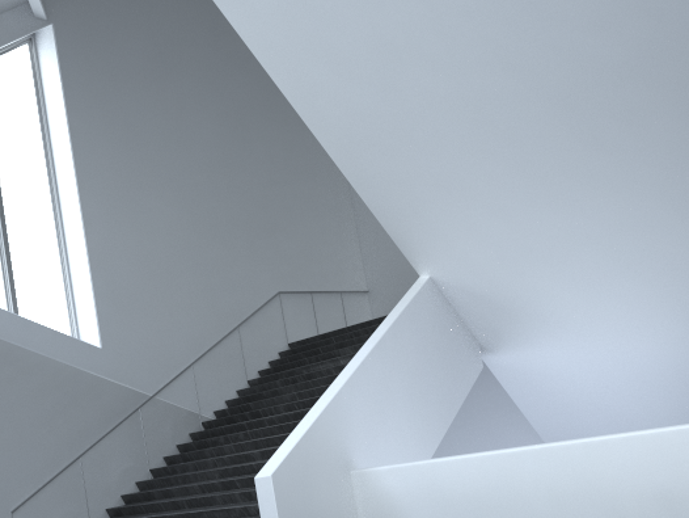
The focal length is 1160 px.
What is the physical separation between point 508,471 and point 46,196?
11.5 m

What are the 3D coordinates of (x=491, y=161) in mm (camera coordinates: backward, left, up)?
(-14258, -1815, 1191)

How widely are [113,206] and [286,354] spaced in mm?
4969

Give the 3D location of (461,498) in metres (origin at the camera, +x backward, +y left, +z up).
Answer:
(-12.82, -1.30, -2.66)

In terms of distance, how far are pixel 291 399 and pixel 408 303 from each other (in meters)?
3.99

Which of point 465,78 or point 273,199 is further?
point 273,199

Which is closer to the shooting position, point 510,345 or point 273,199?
point 510,345

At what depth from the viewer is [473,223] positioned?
52.0 feet

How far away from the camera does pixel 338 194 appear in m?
27.2

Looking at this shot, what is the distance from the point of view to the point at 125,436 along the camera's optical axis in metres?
20.1

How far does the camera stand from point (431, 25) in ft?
41.0

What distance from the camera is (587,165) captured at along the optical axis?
43.5ft

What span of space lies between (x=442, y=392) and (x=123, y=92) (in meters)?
8.87

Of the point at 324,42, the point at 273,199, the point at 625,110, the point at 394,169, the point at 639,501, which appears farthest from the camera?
the point at 273,199

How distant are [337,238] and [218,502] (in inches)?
428

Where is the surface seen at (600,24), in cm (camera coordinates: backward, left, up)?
(-1111, -246, 225)

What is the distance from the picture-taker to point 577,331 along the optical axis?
673 inches

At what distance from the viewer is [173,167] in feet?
74.5

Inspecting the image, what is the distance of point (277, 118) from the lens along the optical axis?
84.9 ft

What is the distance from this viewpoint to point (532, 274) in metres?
16.3

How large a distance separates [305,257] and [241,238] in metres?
2.12

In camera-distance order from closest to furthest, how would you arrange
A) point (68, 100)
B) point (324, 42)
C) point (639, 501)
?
1. point (639, 501)
2. point (324, 42)
3. point (68, 100)

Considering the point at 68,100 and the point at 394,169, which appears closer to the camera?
the point at 394,169
